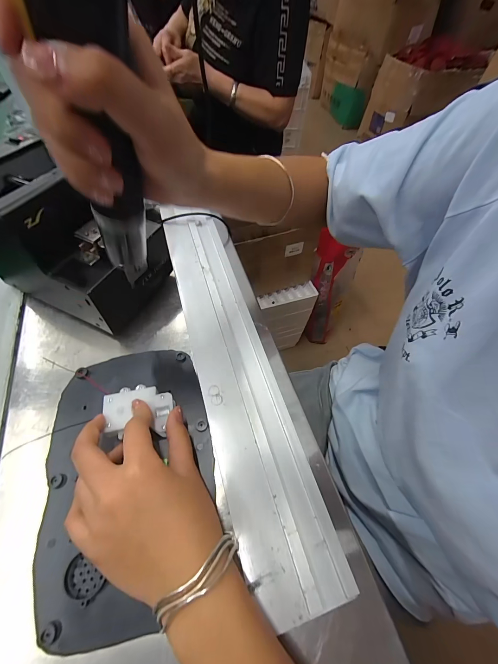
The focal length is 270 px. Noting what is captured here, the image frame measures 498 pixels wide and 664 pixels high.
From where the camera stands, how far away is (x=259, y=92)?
0.76 meters

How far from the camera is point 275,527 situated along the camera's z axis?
217mm

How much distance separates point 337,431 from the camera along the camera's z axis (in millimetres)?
393

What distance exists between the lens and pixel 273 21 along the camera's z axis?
0.73 meters

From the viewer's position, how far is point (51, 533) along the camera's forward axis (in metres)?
0.22

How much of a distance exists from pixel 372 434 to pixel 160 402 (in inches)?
10.99

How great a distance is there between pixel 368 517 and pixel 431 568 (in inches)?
2.91

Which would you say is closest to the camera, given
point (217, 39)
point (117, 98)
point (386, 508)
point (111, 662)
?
point (117, 98)

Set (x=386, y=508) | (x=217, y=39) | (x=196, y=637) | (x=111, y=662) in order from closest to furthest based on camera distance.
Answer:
(x=196, y=637) → (x=111, y=662) → (x=386, y=508) → (x=217, y=39)

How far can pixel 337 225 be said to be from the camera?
11.75 inches

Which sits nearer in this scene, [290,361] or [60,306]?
[60,306]

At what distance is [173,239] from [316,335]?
3.040ft

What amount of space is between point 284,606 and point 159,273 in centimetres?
34.8

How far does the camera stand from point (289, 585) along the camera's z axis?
0.20 metres

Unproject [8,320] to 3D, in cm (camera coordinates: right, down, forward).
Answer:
(-30.0, -1.4, 34.0)

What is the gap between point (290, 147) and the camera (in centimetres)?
175.5

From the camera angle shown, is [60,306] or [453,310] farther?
[60,306]

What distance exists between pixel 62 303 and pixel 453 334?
41.4 centimetres

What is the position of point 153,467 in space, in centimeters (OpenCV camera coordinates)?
(-6.5, 9.2, 18.7)

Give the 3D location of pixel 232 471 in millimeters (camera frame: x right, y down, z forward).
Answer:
(-14, 123, 241)

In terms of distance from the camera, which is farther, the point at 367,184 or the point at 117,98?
the point at 367,184

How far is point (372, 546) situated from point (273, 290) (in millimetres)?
761

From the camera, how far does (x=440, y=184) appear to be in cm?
21.1
